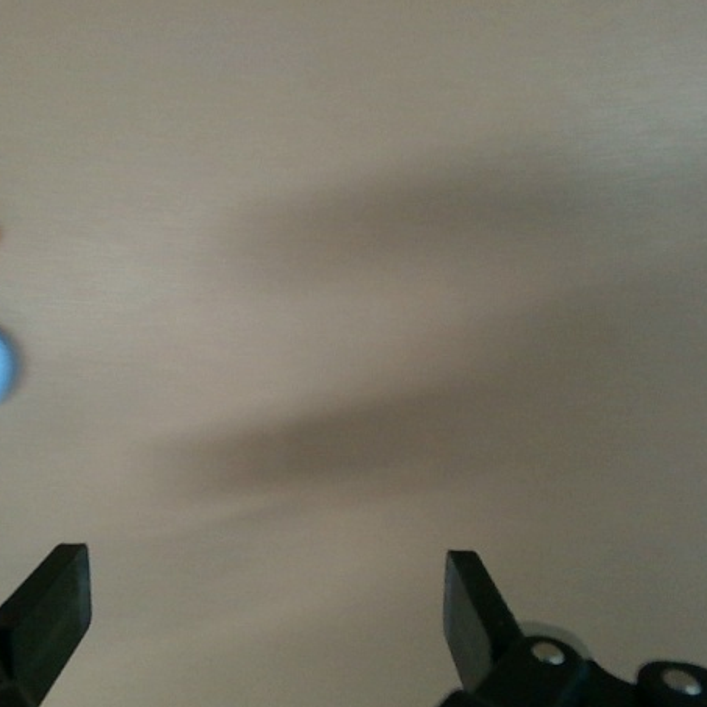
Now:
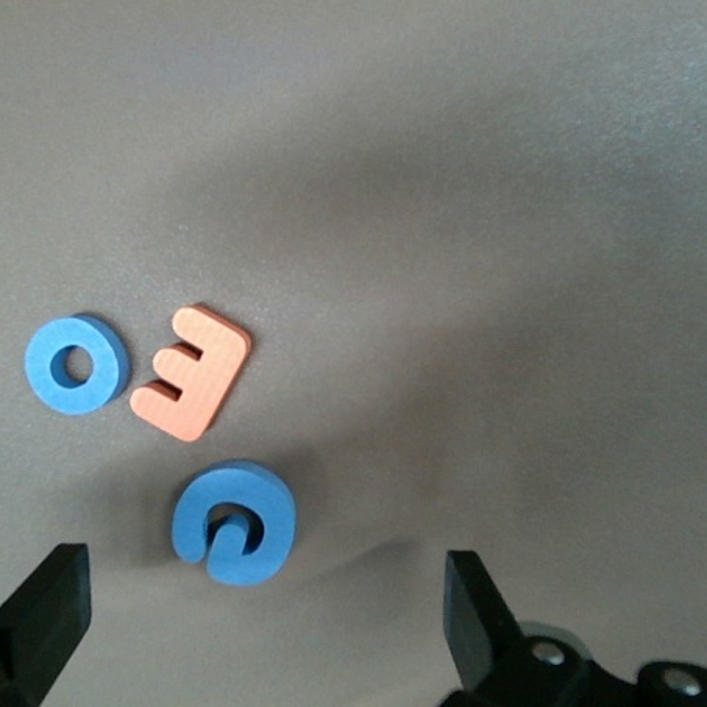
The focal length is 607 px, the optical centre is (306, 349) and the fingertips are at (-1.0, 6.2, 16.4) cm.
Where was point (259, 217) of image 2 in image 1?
[20, 146]
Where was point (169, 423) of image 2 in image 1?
out of view
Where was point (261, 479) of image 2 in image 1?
out of view
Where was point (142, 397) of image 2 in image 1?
out of view
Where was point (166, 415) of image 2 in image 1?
out of view
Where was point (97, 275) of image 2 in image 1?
out of view
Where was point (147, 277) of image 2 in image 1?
out of view
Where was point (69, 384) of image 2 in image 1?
out of view
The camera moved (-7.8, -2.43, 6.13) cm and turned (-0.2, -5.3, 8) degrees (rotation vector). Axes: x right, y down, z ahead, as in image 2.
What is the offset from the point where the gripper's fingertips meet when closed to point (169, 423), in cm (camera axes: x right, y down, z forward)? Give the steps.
Same point in image 1: out of view, so can't triangulate
Depth by eye ≈ 15.4 cm
Right of the camera = (x - centre x) × depth / focal length = (169 - 306) × 15.4 / 607 = -3.5 cm
Down from the camera = (y - centre y) × depth / focal length = (423 - 349) × 15.4 / 607 = 1.9 cm
From the fingertips = (right, down, depth) - fingertips = (-3.5, 1.9, 15.4) - (-1.0, 6.2, 16.4) = (-2.5, -4.3, -1.0) cm
Between the fingers? no
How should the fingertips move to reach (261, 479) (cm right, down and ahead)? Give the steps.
Same point in image 1: out of view, so can't triangulate
Depth by eye ≈ 15.5 cm
Right of the camera = (x - centre x) × depth / focal length = (261 - 306) × 15.5 / 607 = -1.1 cm
Down from the camera = (y - centre y) × depth / focal length = (479 - 349) × 15.5 / 607 = 3.3 cm
From the fingertips = (right, down, depth) - fingertips = (-1.1, 3.3, 15.5) - (-1.0, 6.2, 16.4) = (-0.1, -2.9, -0.9) cm
Between the fingers? no
